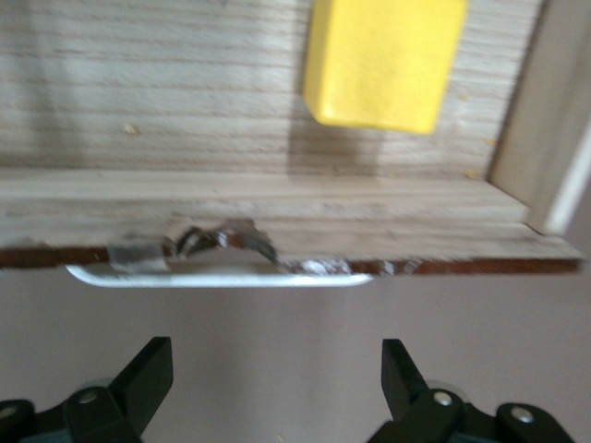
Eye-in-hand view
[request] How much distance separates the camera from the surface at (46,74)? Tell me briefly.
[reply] 0.179 m, roughly.
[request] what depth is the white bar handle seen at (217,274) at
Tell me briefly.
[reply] Approximately 0.178 m.
